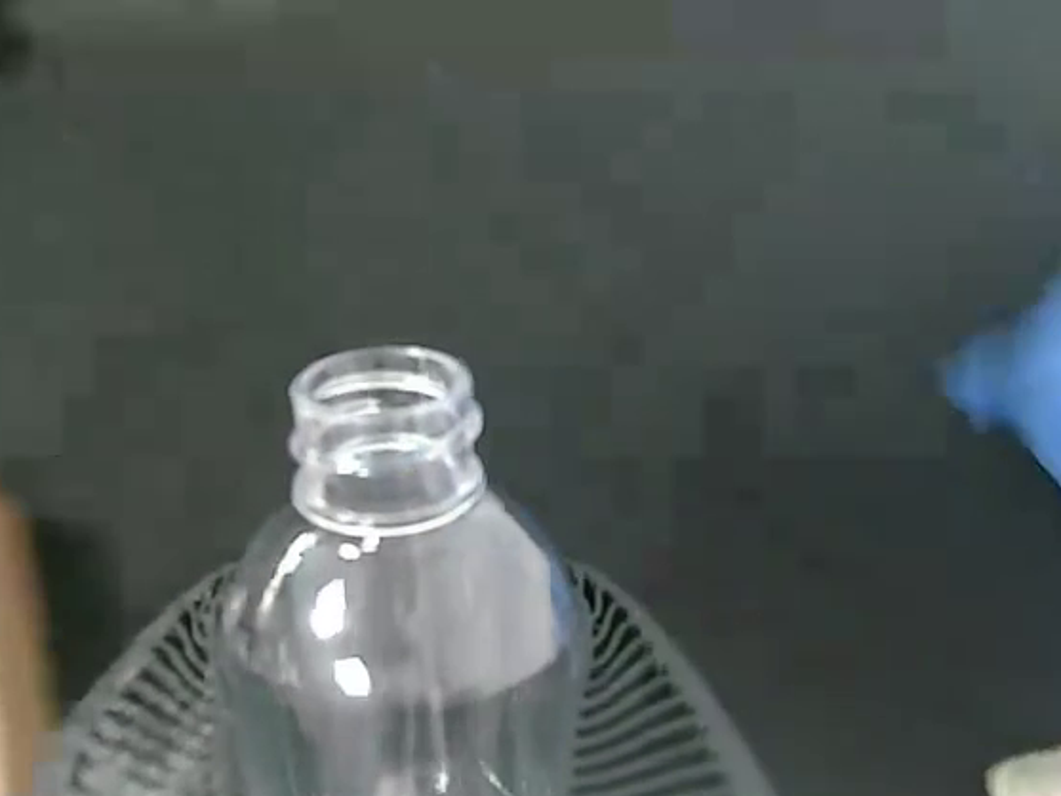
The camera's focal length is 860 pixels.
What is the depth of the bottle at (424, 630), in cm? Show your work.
True span ≈ 5.5 cm
Opposite edges: (220, 630), (587, 630)
Apparent span = 587 - 220 = 367 px
Depth = focal length · true span / apparent span = 860 · 5.5 / 367 = 12.9 cm
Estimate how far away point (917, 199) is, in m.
0.366
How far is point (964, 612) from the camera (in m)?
0.295
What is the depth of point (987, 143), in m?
0.377
